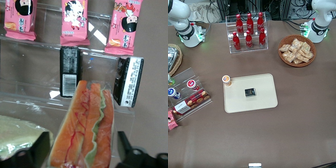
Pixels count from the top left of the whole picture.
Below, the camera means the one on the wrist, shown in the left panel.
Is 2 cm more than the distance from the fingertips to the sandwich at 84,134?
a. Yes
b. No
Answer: b. No
